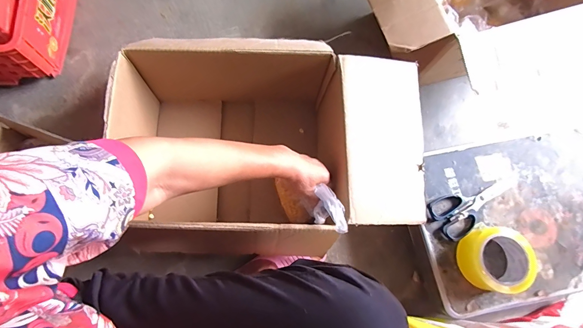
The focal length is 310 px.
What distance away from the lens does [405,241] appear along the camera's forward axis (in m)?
0.683

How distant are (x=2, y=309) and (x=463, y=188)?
0.688 meters

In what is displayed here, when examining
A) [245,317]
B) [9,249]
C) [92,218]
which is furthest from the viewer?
[245,317]

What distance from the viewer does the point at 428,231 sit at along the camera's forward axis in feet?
1.968

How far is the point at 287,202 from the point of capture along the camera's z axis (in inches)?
24.27

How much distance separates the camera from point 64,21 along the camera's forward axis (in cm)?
72.3

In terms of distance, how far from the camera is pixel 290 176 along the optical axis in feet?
1.492

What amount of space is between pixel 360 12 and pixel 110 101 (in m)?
0.648

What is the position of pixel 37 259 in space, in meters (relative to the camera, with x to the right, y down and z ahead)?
(-0.161, 0.060, 0.179)

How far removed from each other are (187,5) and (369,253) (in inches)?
29.91

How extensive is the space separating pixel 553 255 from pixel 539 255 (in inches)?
0.99

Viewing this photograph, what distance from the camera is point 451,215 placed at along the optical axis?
60.6 cm

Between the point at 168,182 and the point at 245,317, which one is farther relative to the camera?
the point at 168,182

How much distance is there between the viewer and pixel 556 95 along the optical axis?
0.725 meters

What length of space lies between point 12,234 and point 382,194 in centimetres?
47.5

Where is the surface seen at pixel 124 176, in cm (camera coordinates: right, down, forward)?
(-13.8, 1.0, 24.3)

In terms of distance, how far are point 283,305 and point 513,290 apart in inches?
18.81

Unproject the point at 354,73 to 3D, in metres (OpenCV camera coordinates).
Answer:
(0.107, -0.156, 0.550)

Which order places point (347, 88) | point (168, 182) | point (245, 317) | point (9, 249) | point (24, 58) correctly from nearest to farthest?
point (9, 249)
point (245, 317)
point (168, 182)
point (347, 88)
point (24, 58)

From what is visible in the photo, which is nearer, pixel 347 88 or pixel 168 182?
pixel 168 182

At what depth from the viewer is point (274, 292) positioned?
0.892 feet

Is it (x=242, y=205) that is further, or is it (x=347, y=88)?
(x=242, y=205)

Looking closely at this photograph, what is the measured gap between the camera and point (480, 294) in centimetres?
58.3
